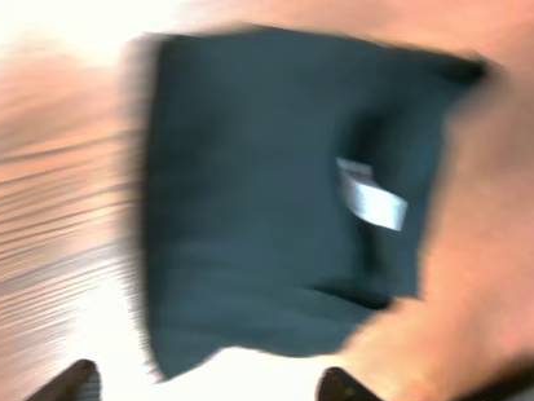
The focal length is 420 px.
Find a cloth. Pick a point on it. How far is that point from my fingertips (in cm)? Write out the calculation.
Where the fingertips would meet: pixel (208, 382), depth ≈ 9.5 cm
Cloth: pixel (272, 269), depth ≈ 26.6 cm
Ahead = object depth − fingertip depth = 26.6 − 9.5 = 17.1 cm
Right of the fingertips ≈ 3.9 cm
Down from the fingertips ≈ -1.1 cm
Straight-line distance = √(ahead² + right² + down²) = √(17.1² + 3.9² + (-1.1)²) = 17.6 cm
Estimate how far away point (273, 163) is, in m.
0.25
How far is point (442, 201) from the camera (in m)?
0.34
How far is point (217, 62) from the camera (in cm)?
23.6
